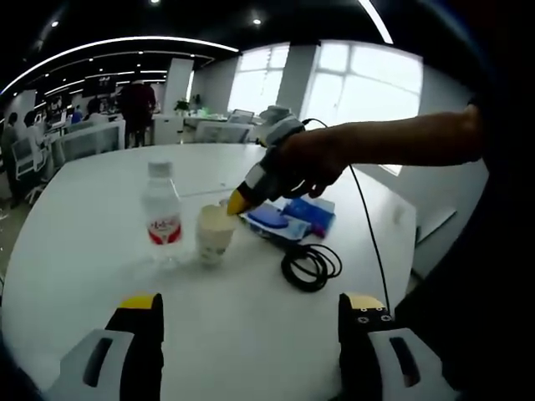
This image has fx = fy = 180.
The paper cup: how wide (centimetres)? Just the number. 5.5
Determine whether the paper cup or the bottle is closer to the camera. bottle
